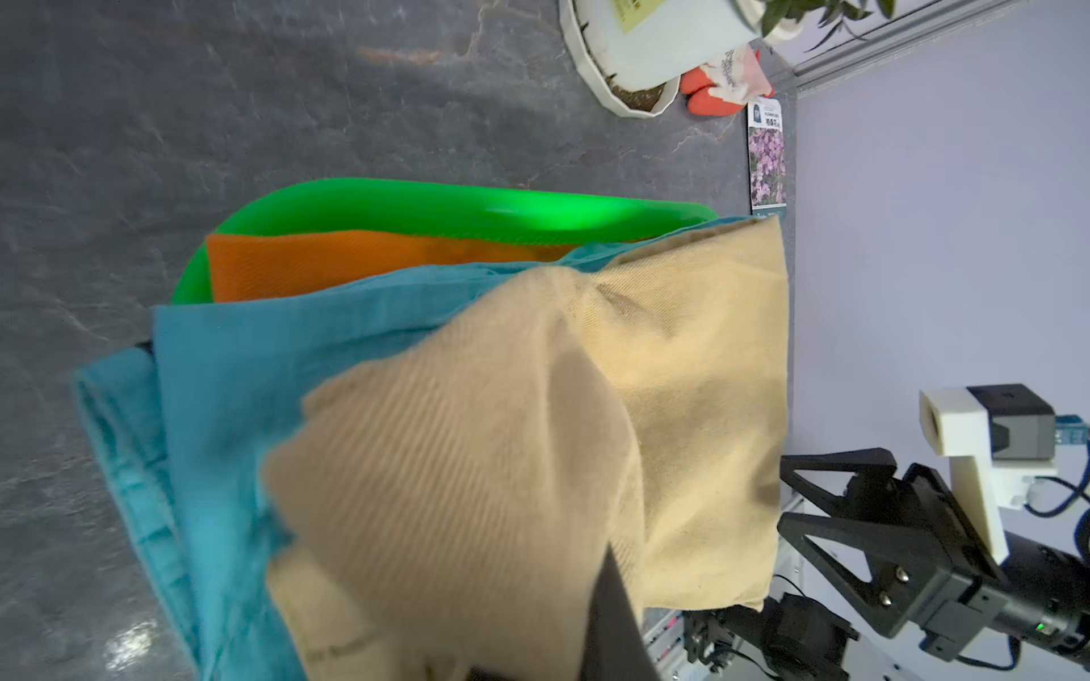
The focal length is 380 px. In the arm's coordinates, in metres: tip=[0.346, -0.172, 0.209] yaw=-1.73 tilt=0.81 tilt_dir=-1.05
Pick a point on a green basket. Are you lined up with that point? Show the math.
Green basket: at (508, 216)
Going straight down, the gripper lands at: (356, 420)
Error right in the image ≈ 0.051 m
Error up in the image ≈ 0.110 m
Image right, in the arm's axes = (cos(yaw), sin(yaw)) = (cos(-1.73), sin(-1.73)) = (-0.159, -0.987)
Image up, in the arm's axes = (-sin(yaw), cos(yaw)) = (0.987, -0.159)
Move = error right × image right + error up × image up = 0.051 × (-0.159, -0.987) + 0.110 × (0.987, -0.159) = (0.100, -0.068) m
New position = tip + move = (0.346, -0.172) + (0.100, -0.068) = (0.446, -0.240) m
Distance to move = √(0.100² + (-0.068)²) = 0.121 m
Lined up (within 0.02 m)? 0.121 ≥ 0.02, so no
